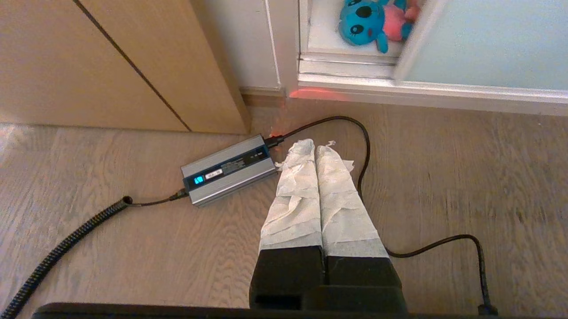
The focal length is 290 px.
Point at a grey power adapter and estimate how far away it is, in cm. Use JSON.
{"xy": [228, 169], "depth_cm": 71.9}
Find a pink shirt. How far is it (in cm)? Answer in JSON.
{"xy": [393, 24], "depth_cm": 72.5}
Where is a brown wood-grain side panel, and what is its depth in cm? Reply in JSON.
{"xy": [88, 66], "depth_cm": 53.6}
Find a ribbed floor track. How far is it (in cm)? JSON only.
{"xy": [346, 66], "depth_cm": 77.7}
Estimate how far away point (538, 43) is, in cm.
58.1
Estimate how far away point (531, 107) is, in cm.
76.0
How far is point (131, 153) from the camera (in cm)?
80.7
